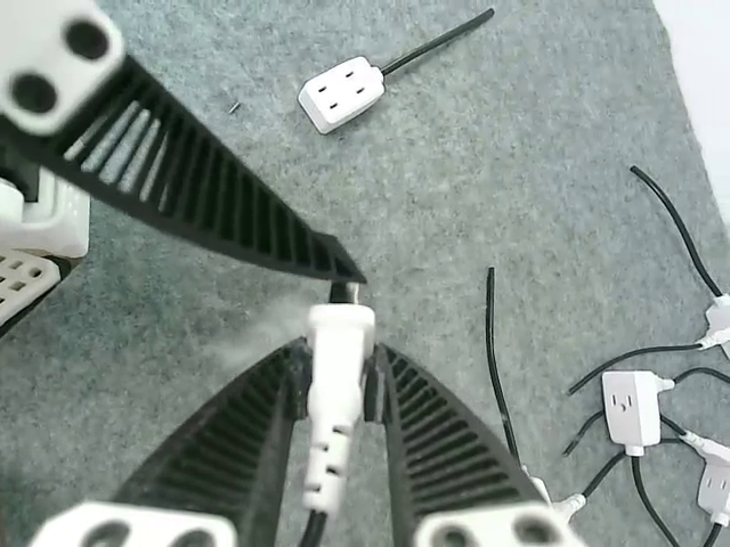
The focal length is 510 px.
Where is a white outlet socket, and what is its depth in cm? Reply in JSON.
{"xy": [339, 92], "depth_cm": 32.3}
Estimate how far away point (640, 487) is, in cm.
36.5
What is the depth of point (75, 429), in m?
0.256
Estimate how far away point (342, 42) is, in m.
0.355
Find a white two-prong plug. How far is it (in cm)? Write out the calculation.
Location: (339, 386)
Endpoints: (307, 409), (362, 410)
Apparent size = √((362 − 307)² + (410 − 409)²) = 55 px
Actual size ≈ 1.3 cm
Distance from the camera = focal length × actual size / apparent size = 510 × 1.3 / 55 = 12.1 cm
